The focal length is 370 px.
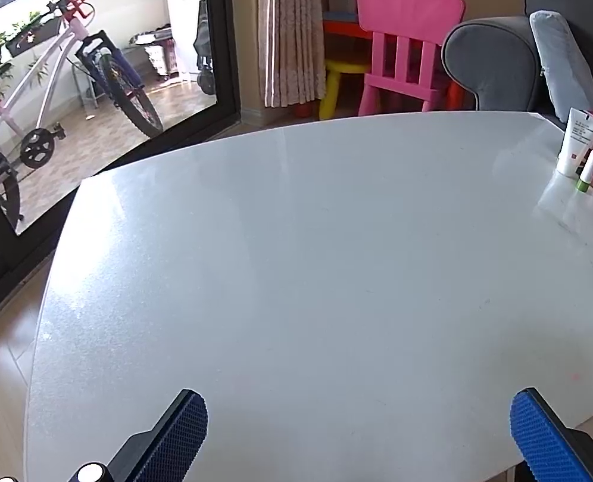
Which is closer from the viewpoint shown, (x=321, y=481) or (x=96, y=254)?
(x=321, y=481)

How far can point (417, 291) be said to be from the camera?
0.317 meters

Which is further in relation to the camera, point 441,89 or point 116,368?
point 441,89

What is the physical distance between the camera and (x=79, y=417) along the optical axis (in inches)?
9.81

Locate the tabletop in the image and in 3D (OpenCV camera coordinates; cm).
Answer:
(325,277), at (2.7, 3.4, 33.8)

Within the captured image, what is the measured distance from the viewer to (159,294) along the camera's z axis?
341 mm

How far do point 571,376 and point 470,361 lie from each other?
0.325 feet

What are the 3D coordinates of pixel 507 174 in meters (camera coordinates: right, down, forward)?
(0.294, -0.104, 0.454)

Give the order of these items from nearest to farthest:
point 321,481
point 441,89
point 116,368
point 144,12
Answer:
1. point 321,481
2. point 116,368
3. point 441,89
4. point 144,12

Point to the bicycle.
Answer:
(22, 140)

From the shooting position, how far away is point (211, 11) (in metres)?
1.262

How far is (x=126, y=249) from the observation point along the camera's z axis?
39.4cm

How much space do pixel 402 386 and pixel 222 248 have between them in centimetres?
22.6

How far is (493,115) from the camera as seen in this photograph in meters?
0.608

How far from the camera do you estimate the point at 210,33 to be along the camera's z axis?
1.323 meters

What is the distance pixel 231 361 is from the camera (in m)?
0.281

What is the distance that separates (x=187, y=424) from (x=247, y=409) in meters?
0.174

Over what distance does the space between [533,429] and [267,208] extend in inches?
14.57

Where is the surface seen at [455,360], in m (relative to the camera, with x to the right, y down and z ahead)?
(0.126, 0.095, 0.262)
